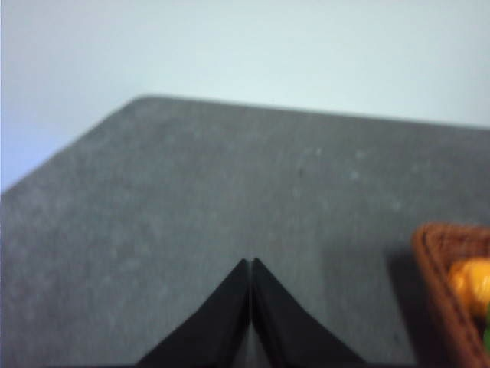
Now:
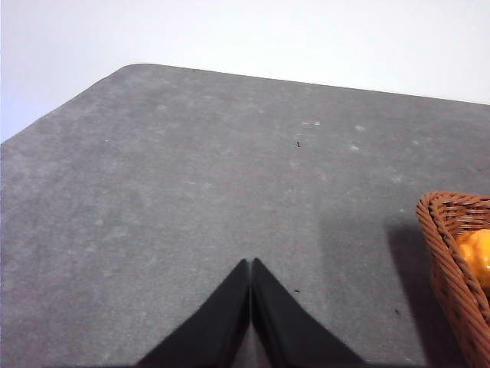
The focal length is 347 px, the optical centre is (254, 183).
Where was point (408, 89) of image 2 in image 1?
[407, 114]
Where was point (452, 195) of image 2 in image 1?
[445, 226]
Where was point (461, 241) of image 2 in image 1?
[453, 272]
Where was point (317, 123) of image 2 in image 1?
[318, 151]
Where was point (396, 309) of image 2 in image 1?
[395, 335]
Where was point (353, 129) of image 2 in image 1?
[354, 157]
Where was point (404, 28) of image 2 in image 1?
[401, 58]
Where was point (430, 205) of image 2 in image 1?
[424, 236]
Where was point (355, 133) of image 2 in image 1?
[356, 161]
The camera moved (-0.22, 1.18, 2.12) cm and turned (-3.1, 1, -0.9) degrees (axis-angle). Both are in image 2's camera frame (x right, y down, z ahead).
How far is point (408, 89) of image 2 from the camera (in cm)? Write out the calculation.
In image 1: (407, 114)
Lens distortion: small
Corrected for the turn = (407, 114) rotated by (3.1, -1, 0.9) degrees = (403, 97)
Parallax in y = 97 - 89 = 8 px, too small to triangulate
Depth by eye ≈ 71.7 cm
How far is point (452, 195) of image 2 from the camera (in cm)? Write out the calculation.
In image 1: (445, 226)
Lens distortion: small
Corrected for the turn = (445, 226) rotated by (3.1, -1, 0.9) degrees = (436, 210)
Parallax in x = 436 - 452 = -16 px
Pixels from centre = 436 - 254 = 182 px
Depth = (focal length × move right - pixels from centre × move ahead) / parallax = (347 × (-0.22) - 182 × 2.12) / (-16) = (-76.34 - 385.84) / (-16) = -462.18 / (-16) = 28.9 cm
